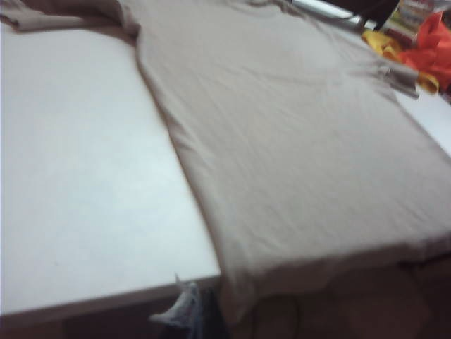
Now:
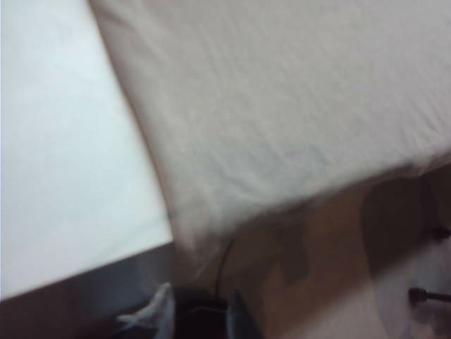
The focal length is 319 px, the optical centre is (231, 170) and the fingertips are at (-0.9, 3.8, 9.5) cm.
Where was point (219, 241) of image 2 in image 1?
[253, 281]
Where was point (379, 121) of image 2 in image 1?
[370, 212]
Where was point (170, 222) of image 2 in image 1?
[219, 261]
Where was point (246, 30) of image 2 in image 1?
[263, 155]
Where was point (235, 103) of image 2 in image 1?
[258, 194]
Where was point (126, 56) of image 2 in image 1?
[192, 166]
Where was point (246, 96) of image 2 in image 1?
[265, 190]
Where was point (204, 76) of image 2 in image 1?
[237, 178]
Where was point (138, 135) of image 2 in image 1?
[198, 206]
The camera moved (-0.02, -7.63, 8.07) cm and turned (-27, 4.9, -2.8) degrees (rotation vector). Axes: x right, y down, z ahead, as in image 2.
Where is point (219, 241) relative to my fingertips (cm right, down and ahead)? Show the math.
Same point in image 1: (253, 281)
Lens distortion: small
Without the rotation = (253, 281) rotated by (27, -4.9, 2.8) degrees = (223, 126)
Disparity in y = 126 − 241 = -115 px
Pixels from centre = 126 − 170 = -44 px
Depth = (focal length × move down − pixels from centre × move ahead) ÷ disparity = (319 × (-7.63) − (-44) × 8.07) ÷ (-115) = (-2433.97 − (-355.08)) ÷ (-115) = -2078.89 ÷ (-115) = 18.1 cm
Right of the camera = (x − centre x) × depth ÷ focal length = (219 − 231) × 18.1 ÷ 319 = -0.7 cm
Down from the camera = (y − centre y) × depth ÷ focal length = (241 − 170) × 18.1 ÷ 319 = 4.0 cm
Offset = (right, down, depth) − fingertips = (-0.7, 4.0, 18.1) − (-0.9, 3.8, 9.5) = (0.2, 0.2, 8.6) cm
Between the fingers? no
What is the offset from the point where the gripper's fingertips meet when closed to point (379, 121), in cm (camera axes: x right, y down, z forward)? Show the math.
Same point in image 1: (370, 212)
Lens distortion: small
Without the rotation = (370, 212) rotated by (27, -4.9, 2.8) degrees = (345, 65)
Disparity in y = 65 − 121 = -56 px
Pixels from centre = 65 − 170 = -105 px
Depth = (focal length × move down − pixels from centre × move ahead) ÷ disparity = (319 × (-7.63) − (-105) × 8.07) ÷ (-56) = (-2433.97 − (-847.35)) ÷ (-56) = -1586.62 ÷ (-56) = 28.3 cm
Right of the camera = (x − centre x) × depth ÷ focal length = (379 − 231) × 28.3 ÷ 319 = 13.1 cm
Down from the camera = (y − centre y) × depth ÷ focal length = (121 − 170) × 28.3 ÷ 319 = -4.3 cm
Offset = (right, down, depth) − fingertips = (13.1, -4.3, 28.3) − (-0.9, 3.8, 9.5) = (14.0, -8.1, 18.8) cm
Between the fingers? no
